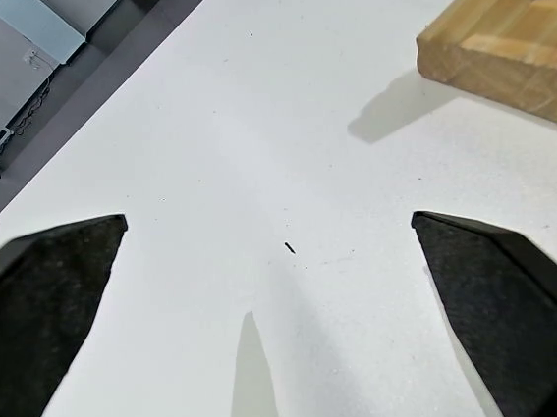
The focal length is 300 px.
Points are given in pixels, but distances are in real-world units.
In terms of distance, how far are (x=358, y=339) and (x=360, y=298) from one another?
0.017 m

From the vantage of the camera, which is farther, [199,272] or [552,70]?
[199,272]

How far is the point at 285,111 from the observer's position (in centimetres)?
21.1

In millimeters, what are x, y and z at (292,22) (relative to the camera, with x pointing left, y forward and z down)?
(-12, 259, -160)

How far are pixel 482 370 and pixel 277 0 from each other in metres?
0.331

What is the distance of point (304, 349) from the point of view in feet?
0.420

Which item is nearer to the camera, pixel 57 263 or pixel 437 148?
pixel 57 263

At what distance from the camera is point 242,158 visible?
0.215 m

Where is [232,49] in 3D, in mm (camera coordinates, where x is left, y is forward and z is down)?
(45, 297, -156)

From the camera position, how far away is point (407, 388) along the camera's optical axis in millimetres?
102

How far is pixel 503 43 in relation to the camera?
12.0cm

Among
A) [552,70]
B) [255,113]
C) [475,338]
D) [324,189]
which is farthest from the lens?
[255,113]

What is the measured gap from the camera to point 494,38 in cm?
12.3

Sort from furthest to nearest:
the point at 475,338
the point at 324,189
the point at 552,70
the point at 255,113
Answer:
1. the point at 255,113
2. the point at 324,189
3. the point at 552,70
4. the point at 475,338

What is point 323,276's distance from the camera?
13.9cm

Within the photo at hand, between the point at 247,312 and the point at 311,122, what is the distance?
122 mm

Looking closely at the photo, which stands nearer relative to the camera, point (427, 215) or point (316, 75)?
point (427, 215)

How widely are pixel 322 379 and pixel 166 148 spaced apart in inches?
9.34

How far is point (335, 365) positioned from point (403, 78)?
152 mm

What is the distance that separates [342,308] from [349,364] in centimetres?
2.2

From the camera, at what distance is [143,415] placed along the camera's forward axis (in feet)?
0.520

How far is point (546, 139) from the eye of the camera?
11.3 centimetres

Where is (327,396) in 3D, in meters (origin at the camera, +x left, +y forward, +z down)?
(-0.019, 0.114, 0.074)
